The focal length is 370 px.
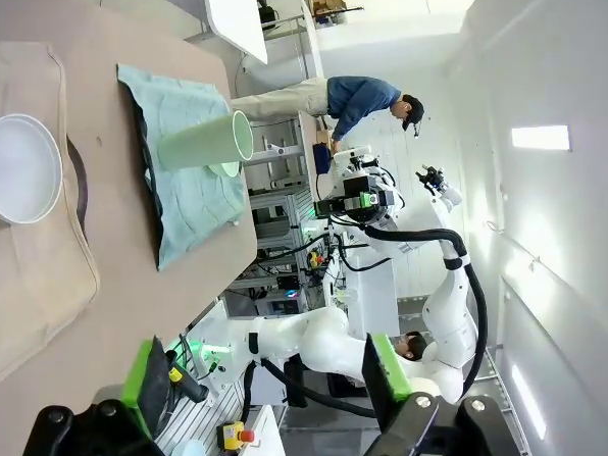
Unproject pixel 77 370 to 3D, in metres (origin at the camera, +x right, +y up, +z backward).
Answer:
(-0.289, -0.181, -0.385)

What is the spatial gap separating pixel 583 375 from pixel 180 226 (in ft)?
10.04

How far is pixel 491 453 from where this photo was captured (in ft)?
0.24

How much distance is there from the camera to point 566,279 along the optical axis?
2507 millimetres

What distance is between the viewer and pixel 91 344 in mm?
420

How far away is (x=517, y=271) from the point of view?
3.55m

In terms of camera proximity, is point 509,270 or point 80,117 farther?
point 509,270

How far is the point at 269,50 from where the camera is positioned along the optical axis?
377.4cm

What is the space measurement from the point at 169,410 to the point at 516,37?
3.68 meters

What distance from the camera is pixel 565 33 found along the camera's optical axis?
1908 millimetres

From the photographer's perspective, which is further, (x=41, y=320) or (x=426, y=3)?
(x=426, y=3)

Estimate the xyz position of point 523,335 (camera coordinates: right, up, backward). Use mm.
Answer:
(2385, -1135, -3399)

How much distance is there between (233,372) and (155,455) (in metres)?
0.97

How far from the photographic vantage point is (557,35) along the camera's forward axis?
2024 mm

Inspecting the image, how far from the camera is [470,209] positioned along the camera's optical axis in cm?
479.2

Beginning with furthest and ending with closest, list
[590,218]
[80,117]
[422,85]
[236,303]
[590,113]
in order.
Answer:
1. [422,85]
2. [236,303]
3. [590,218]
4. [590,113]
5. [80,117]

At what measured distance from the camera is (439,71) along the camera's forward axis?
4.48 m

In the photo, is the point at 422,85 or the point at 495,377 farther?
the point at 422,85

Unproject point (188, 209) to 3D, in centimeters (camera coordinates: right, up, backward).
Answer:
(-22.8, 3.7, -70.6)

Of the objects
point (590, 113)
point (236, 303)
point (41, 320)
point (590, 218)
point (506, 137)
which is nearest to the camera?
point (41, 320)

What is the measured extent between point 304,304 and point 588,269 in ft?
8.01

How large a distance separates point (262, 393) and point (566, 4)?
138.12 inches

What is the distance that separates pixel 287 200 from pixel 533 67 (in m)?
2.40
